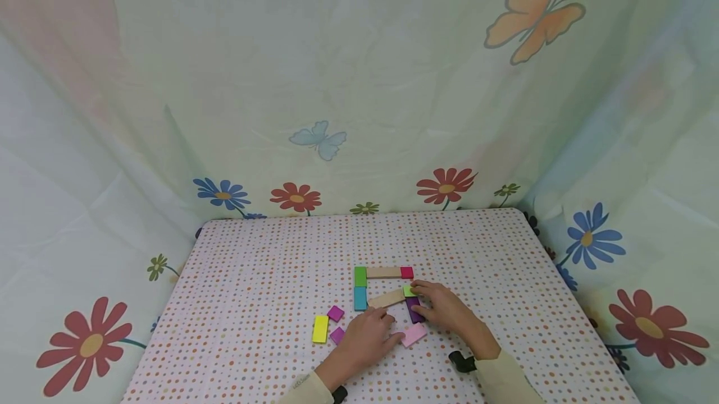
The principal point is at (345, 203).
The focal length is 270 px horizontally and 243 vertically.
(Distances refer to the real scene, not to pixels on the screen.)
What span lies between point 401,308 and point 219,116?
0.623 meters

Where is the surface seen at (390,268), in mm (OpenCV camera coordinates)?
(122, 194, 718)

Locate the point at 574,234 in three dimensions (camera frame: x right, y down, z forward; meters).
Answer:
(0.567, 0.087, 0.661)

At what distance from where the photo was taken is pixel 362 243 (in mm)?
785

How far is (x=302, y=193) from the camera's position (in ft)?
2.516

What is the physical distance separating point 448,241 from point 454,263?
7.3cm

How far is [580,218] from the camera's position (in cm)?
64.3

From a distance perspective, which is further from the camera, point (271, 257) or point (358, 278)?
point (271, 257)

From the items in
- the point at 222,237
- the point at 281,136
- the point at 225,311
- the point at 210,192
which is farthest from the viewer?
the point at 222,237

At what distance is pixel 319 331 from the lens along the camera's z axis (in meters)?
0.612

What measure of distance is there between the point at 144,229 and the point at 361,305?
568 millimetres

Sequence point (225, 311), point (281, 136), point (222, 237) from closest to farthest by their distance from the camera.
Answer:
point (281, 136) < point (225, 311) < point (222, 237)

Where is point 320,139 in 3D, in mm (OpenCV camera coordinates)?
(-55, -157, 594)

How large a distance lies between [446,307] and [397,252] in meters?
0.240

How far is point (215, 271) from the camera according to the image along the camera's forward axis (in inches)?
29.83

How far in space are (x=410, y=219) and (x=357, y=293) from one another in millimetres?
306

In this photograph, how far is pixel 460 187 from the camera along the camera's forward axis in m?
0.739

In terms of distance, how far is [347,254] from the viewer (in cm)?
76.0

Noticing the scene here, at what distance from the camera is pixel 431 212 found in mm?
840

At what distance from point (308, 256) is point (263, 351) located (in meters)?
0.273

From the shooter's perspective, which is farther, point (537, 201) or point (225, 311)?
point (537, 201)

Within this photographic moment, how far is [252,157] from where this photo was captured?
2.116 feet
